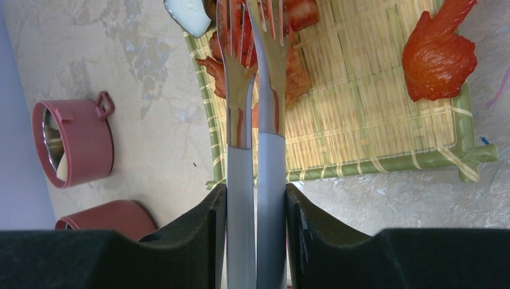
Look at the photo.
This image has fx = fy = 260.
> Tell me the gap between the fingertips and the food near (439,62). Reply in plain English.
I'd put it at 12.0 cm.
